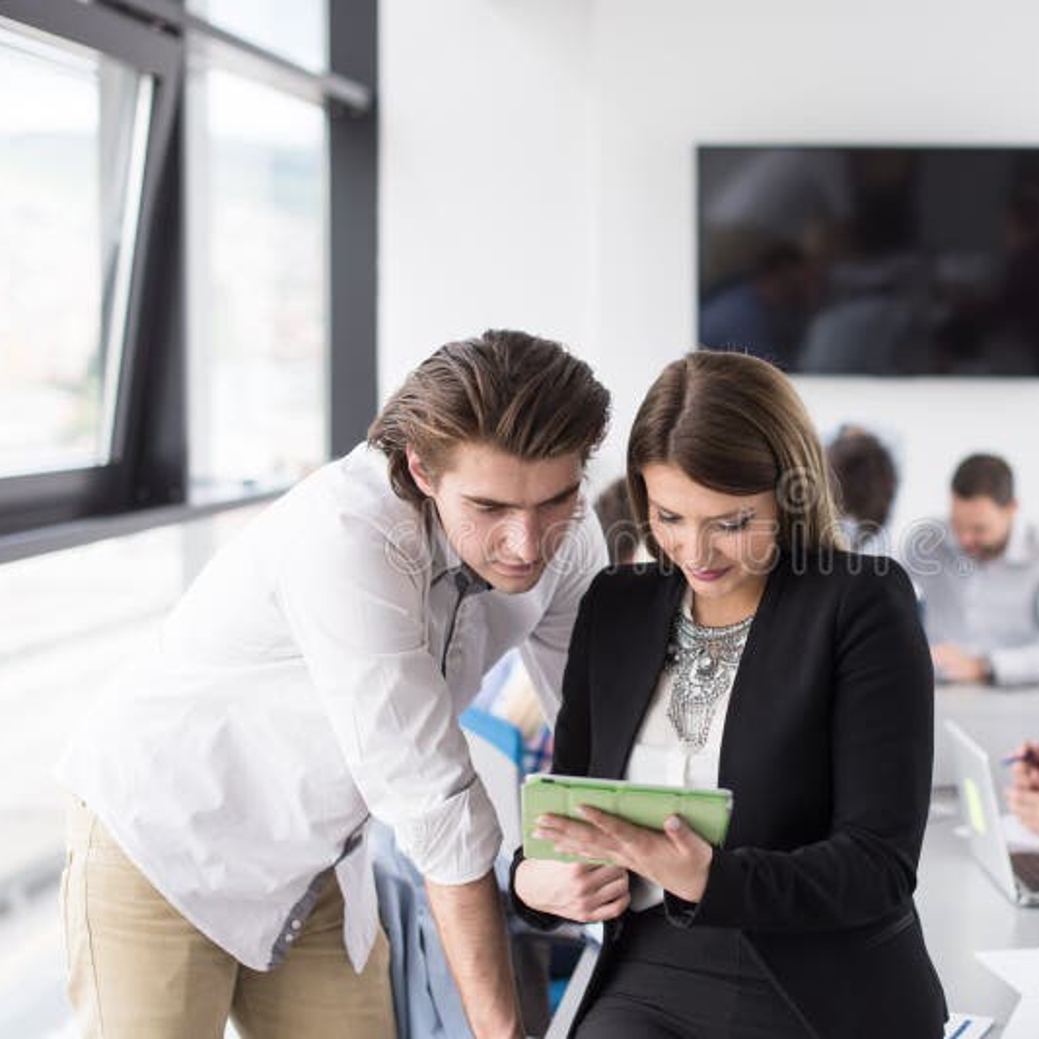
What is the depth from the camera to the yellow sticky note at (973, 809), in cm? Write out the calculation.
Opposite edges: (968, 777), (980, 834)
Actual size across the view: about 9.1 cm
Size in pixels = sqrt((980 - 968)^2 + (834 - 777)^2) = 58 px
Focal length: about 1550 px
Distance from the camera = focal length * actual size / size in pixels = 1550 * 9.1 / 58 = 243.2 cm
